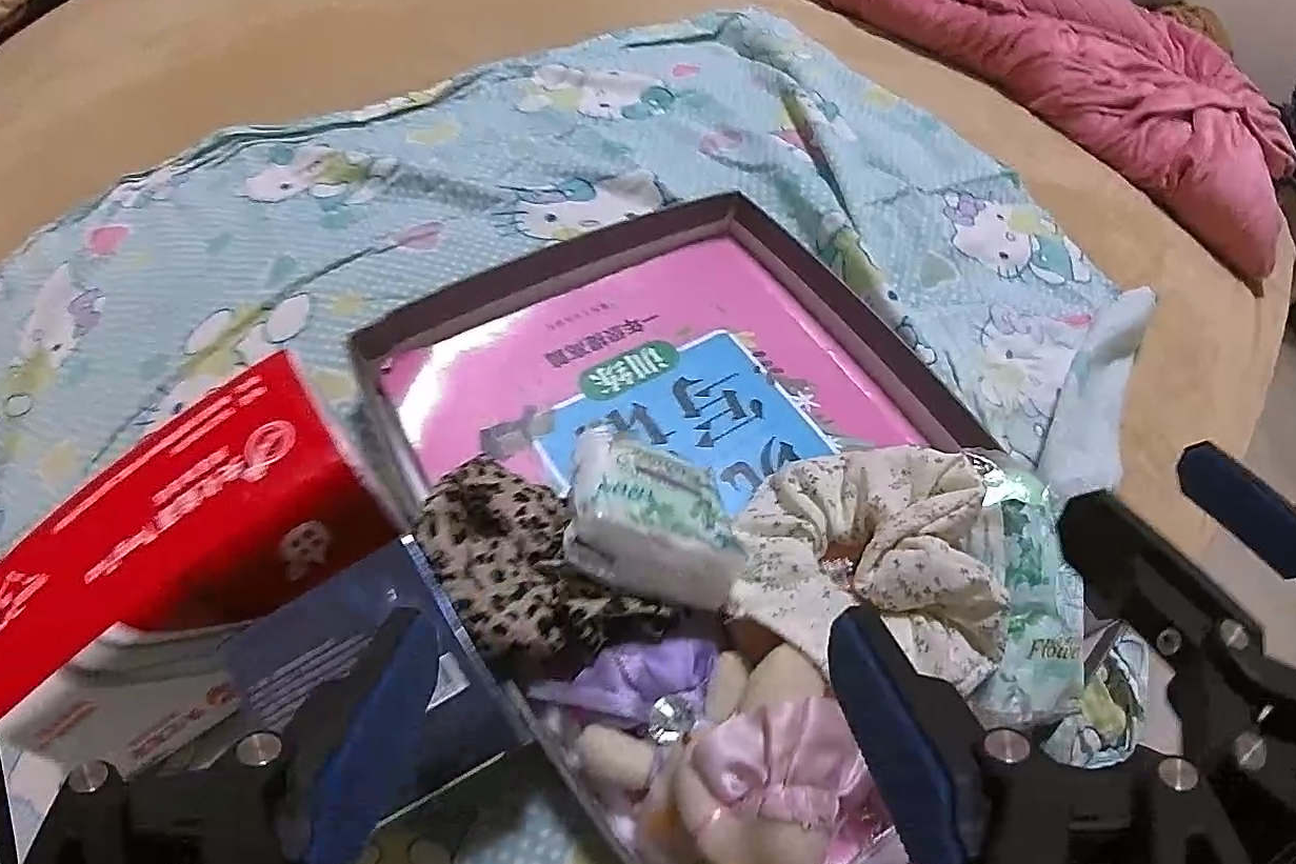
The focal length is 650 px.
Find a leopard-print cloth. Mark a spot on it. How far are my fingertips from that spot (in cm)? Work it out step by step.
Where the fingertips would meet: at (636, 614), depth ≈ 13.1 cm
Leopard-print cloth: at (489, 528), depth ≈ 20.4 cm
Forward = object depth - fingertip depth = 20.4 - 13.1 = 7.3 cm
Right of the fingertips ≈ -4.8 cm
Down from the fingertips ≈ -0.8 cm
Total distance = sqrt(forward^2 + right^2 + down^2) = sqrt(7.3^2 + (-4.8)^2 + (-0.8)^2) = 8.8 cm
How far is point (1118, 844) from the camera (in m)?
0.055
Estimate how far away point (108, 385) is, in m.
0.278
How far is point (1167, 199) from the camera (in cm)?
45.7
